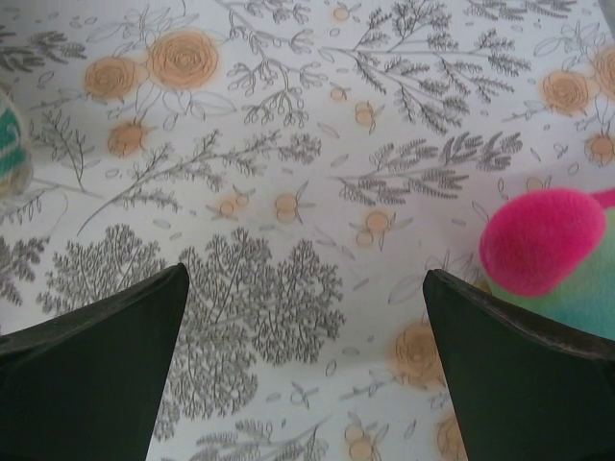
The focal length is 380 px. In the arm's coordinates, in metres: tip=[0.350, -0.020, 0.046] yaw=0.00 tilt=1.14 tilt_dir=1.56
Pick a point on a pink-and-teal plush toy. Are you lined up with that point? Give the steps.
Pink-and-teal plush toy: pixel (543, 241)
Spot straight below the gripper: (304, 288)
Error right in the picture ≈ 0.083 m
Error up in the picture ≈ 0.010 m
Picture right, in the arm's axes = (cos(yaw), sin(yaw)) = (cos(0.00), sin(0.00)) = (1.000, 0.000)
Picture up, in the arm's axes = (-sin(yaw), cos(yaw)) = (0.000, 1.000)
Move = error right · picture right + error up · picture up = 0.083 · (1.000, 0.000) + 0.010 · (0.000, 1.000) = (0.083, 0.010) m
Target = tip + move = (0.350, -0.020) + (0.083, 0.010) = (0.433, -0.010) m
Distance to move = √(0.083² + 0.010²) = 0.084 m
Lined up (within 0.02 m)? 0.084 ≥ 0.02, so no
